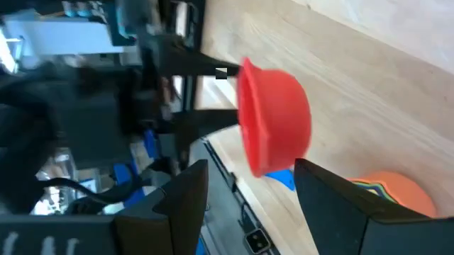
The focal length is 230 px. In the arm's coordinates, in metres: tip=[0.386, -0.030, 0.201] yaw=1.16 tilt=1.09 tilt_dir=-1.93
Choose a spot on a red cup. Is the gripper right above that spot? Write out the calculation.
Red cup: at (273, 103)
Where the gripper would land: (265, 163)
Error right in the image ~ -0.003 m
Error up in the image ~ 0.029 m
Image right, in the arm's axes = (cos(yaw), sin(yaw)) = (cos(1.16), sin(1.16)) = (0.399, 0.917)
Image up, in the arm's axes = (-sin(yaw), cos(yaw)) = (-0.917, 0.399)
Move = error right * image right + error up * image up = -0.003 * (0.399, 0.917) + 0.029 * (-0.917, 0.399) = (-0.028, 0.009) m
Target = tip + move = (0.386, -0.030) + (-0.028, 0.009) = (0.358, -0.021) m
Distance to move = sqrt((-0.028)**2 + 0.009**2) = 0.029 m
Lined up (within 0.02 m)? 0.029 >= 0.02, so no
